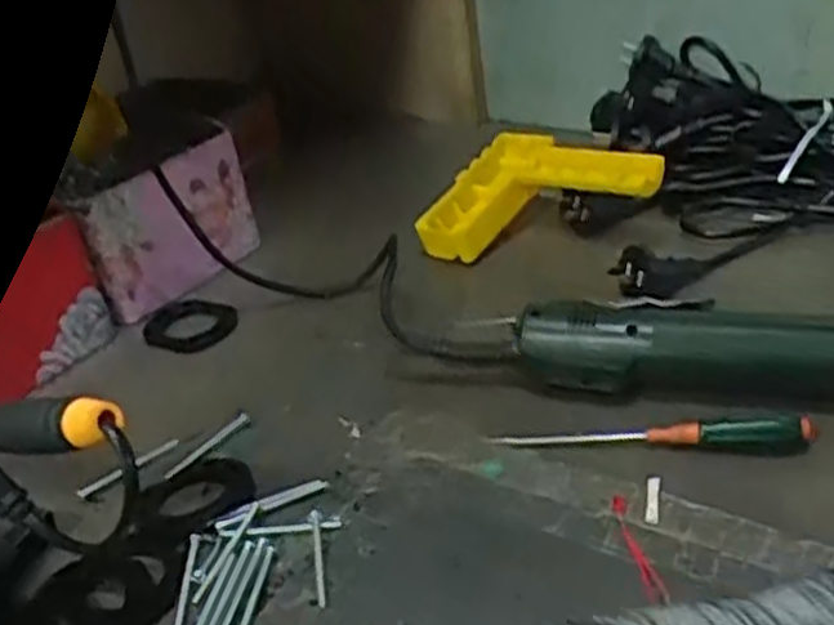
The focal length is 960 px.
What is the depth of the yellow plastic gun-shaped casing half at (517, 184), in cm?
66.3
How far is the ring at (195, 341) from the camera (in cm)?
61.7
